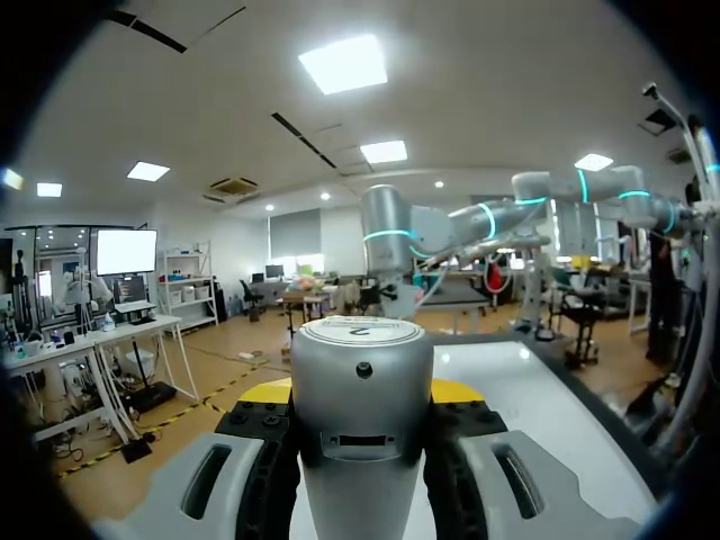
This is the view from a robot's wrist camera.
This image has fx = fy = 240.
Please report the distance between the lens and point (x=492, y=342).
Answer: roughly 0.70 meters
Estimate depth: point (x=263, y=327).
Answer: roughly 3.91 meters
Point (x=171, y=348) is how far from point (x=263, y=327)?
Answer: roughly 1.74 meters
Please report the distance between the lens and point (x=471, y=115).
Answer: roughly 2.03 meters
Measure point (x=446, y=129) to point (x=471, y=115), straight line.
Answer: roughly 0.44 meters
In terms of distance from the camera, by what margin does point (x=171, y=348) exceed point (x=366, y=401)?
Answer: roughly 2.51 meters
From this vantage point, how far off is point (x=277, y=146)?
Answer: roughly 2.57 meters
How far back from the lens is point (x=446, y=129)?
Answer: roughly 2.43 meters
